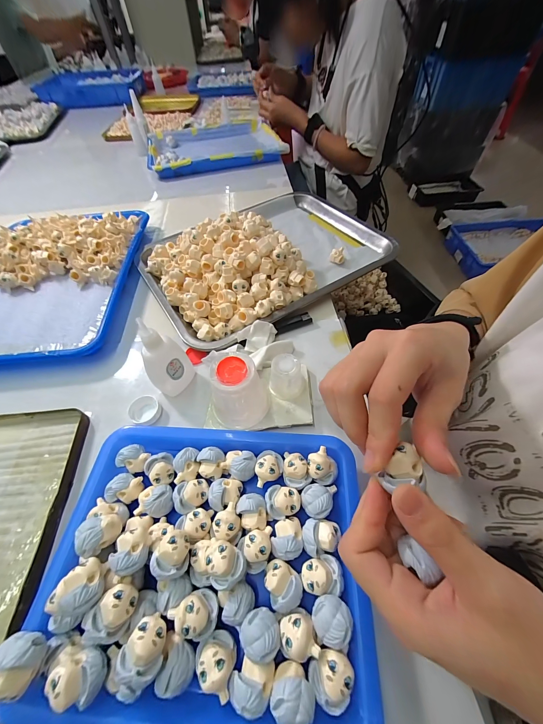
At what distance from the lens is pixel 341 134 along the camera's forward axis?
2.563ft

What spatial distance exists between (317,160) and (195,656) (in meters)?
1.106

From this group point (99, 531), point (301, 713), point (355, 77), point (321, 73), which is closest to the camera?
point (301, 713)

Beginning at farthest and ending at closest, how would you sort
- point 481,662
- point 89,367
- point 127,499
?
point 89,367, point 127,499, point 481,662

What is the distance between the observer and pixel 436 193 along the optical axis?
1.940 metres

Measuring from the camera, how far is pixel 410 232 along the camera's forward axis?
67.94 inches

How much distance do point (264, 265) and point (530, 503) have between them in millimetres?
330

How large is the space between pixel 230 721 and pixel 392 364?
0.216m

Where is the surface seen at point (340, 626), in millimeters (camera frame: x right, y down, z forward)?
(41, 156, 158)

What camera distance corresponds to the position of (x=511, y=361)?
0.203 meters

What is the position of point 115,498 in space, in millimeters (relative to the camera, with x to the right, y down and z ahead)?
(-126, 109, 214)

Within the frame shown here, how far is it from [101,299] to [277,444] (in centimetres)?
32.9

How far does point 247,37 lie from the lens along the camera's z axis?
650mm

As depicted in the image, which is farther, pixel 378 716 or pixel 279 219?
pixel 279 219

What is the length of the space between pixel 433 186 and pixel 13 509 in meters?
2.714

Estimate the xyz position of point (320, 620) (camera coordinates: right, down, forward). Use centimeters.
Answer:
(3.0, 15.8, 16.4)

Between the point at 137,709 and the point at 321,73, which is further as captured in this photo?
the point at 321,73

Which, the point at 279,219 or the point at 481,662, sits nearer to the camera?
the point at 481,662

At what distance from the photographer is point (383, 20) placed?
59.1 centimetres

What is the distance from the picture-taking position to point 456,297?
317 mm

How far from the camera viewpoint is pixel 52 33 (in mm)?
1345

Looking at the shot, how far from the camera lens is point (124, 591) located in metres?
0.166

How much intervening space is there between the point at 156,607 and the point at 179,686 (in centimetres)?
4.0
